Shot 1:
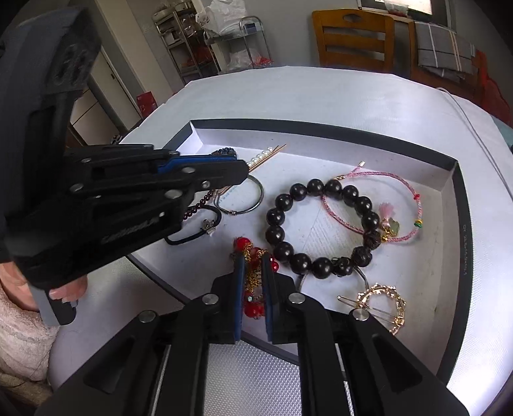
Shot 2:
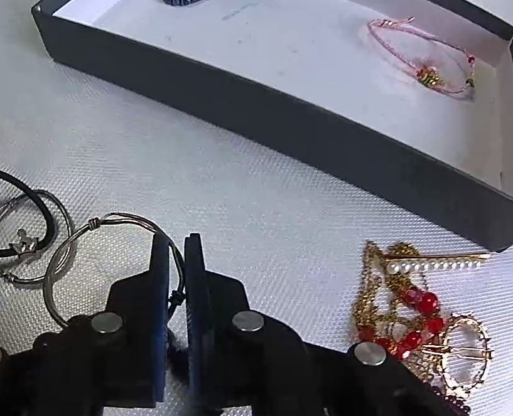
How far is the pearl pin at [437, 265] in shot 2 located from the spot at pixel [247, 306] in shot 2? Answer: 117 millimetres
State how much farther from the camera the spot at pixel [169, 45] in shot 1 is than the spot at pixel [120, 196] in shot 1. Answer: 1552 millimetres
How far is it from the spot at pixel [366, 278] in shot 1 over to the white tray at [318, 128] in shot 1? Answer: 128 millimetres
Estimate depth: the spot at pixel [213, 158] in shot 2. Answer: 187 millimetres
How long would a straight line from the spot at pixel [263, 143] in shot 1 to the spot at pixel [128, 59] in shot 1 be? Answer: 2297 millimetres
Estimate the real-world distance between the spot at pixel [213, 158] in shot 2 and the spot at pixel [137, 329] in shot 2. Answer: 120 millimetres
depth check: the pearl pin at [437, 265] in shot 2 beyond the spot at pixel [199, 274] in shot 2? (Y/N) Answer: Y
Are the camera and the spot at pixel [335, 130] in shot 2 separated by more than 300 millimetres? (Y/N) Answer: N
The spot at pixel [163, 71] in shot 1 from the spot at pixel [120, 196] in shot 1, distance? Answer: 2546 millimetres
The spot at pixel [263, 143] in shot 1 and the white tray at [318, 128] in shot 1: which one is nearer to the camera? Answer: The white tray at [318, 128] in shot 1
